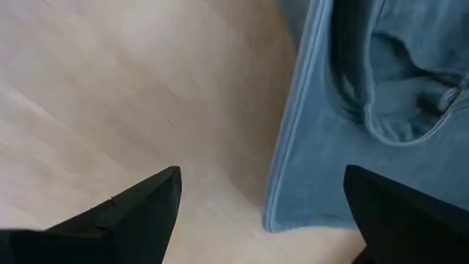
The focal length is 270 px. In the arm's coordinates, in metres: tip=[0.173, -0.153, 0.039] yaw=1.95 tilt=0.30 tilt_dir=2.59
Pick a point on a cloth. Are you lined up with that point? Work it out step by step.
Cloth: at (394, 88)
Going straight down, the gripper lands at: (233, 148)
Offset right in the image ≈ 0.100 m
Offset up in the image ≈ 0.035 m
Image right, in the arm's axes = (cos(yaw), sin(yaw)) = (cos(1.95), sin(1.95)) = (-0.370, 0.929)
Image up, in the arm's axes = (-sin(yaw), cos(yaw)) = (-0.929, -0.370)
Move = offset right × image right + offset up × image up = 0.100 × (-0.370, 0.929) + 0.035 × (-0.929, -0.370) = (-0.070, 0.080) m
Target = tip + move = (0.173, -0.153) + (-0.070, 0.080) = (0.103, -0.073) m
Distance to move = √((-0.070)² + 0.080²) = 0.106 m
Lined up (within 0.02 m)? 0.106 ≥ 0.02, so no
